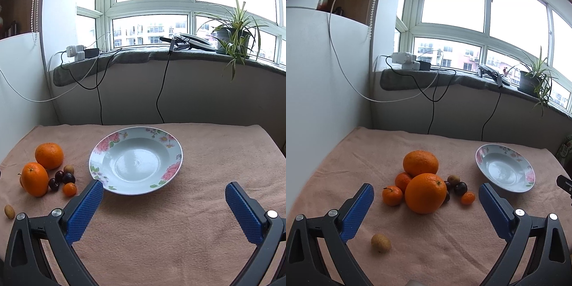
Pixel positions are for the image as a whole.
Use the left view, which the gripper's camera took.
<question>Judging from the image, how far is the empty flowered white plate at pixel (104, 144) from the spot at (68, 132), in cm?</question>
<answer>Roughly 19.1 centimetres in a straight line.</answer>
<question>Measured from the camera, is the spot at (123, 191) farther than the spot at (119, 66)? (yes/no)</question>
<answer>No</answer>
<question>Estimate depth: the empty flowered white plate at pixel (104, 144). Report lengths in cm.</question>
<answer>Somewhere near 31.8 centimetres.</answer>
<question>What is the depth value of the potted plant at pixel (231, 36), in cm?</question>
<answer>Approximately 29.4 centimetres.</answer>
